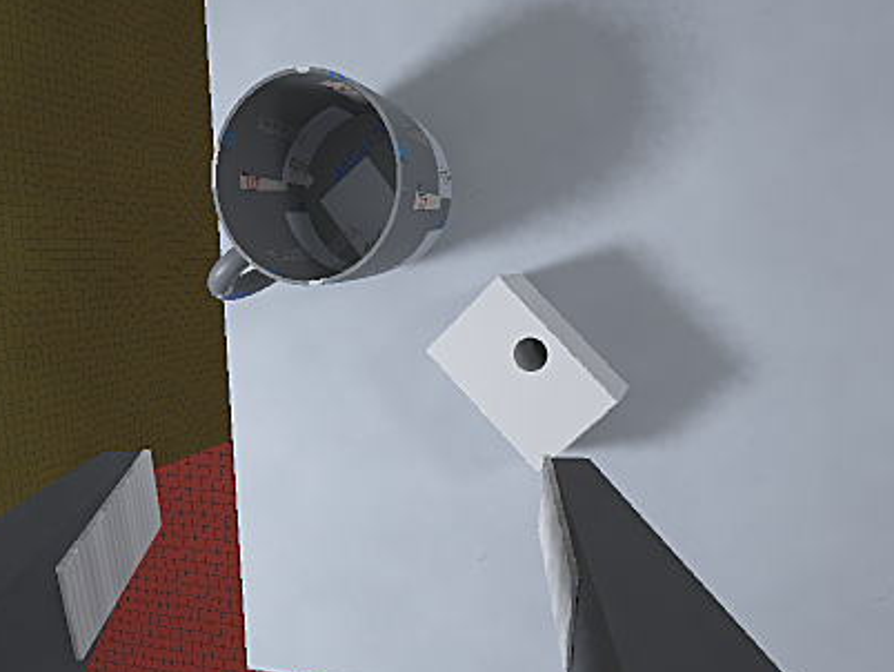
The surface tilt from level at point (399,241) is 88°.
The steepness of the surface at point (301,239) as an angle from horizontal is 85°.
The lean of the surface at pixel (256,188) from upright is 3°.
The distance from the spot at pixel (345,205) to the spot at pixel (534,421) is 0.13 metres.
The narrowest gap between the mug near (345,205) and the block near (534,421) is 0.03 metres.
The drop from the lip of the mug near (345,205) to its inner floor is 0.06 metres.
